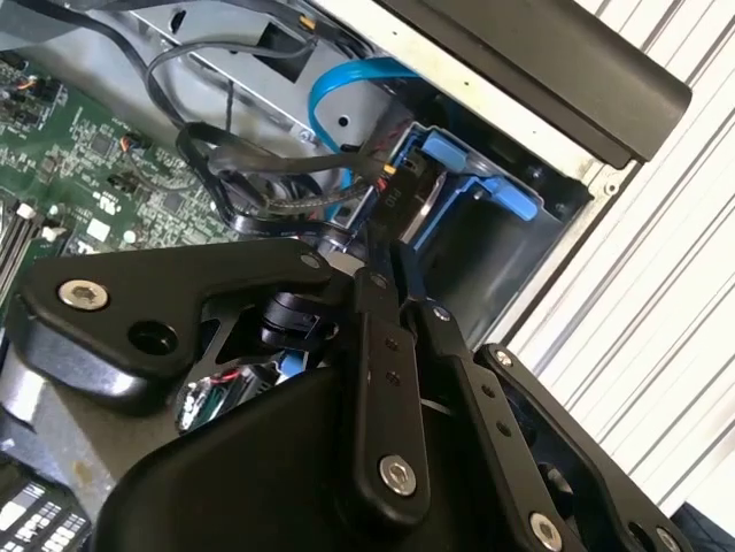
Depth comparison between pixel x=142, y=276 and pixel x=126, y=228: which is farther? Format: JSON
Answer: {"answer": "pixel x=126, y=228"}
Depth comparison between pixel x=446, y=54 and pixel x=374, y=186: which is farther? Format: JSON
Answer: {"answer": "pixel x=374, y=186"}
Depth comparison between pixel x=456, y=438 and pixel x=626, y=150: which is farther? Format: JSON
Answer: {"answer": "pixel x=626, y=150"}
